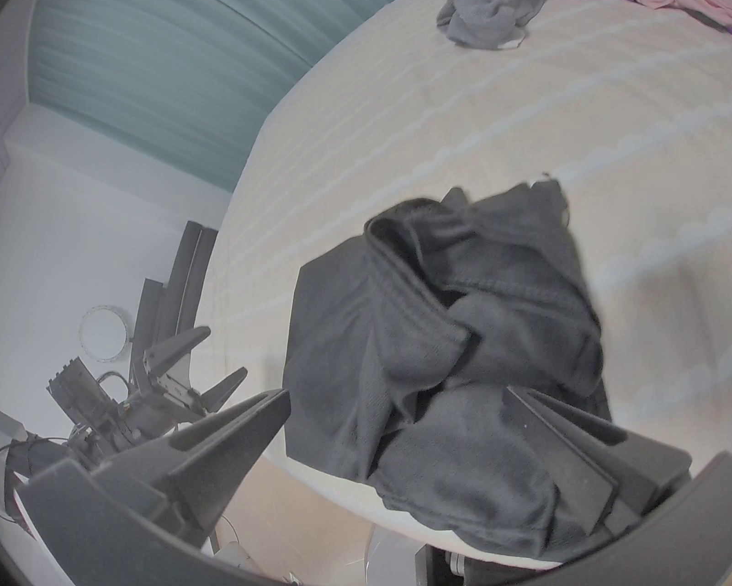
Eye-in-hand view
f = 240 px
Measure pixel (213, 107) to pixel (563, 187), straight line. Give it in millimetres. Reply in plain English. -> Taking depth into account, pixel (213, 107) and pixel (563, 187) are 2119 mm apart.
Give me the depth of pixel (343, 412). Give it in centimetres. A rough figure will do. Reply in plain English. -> The range from the camera to pixel (343, 412) is 19 cm.
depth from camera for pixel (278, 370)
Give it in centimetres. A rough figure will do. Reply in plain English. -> The z-distance from the camera to pixel (278, 370) is 31 cm.
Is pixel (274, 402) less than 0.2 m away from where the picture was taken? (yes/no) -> Yes
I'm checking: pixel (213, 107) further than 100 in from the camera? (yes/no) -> No
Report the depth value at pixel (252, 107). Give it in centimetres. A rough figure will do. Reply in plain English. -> Pixel (252, 107) is at a depth of 132 cm.
